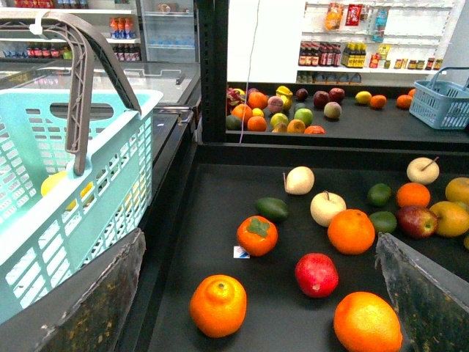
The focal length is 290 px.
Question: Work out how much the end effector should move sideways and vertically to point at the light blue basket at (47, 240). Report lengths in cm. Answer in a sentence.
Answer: The move is 15.9 centimeters left and 9.0 centimeters down.

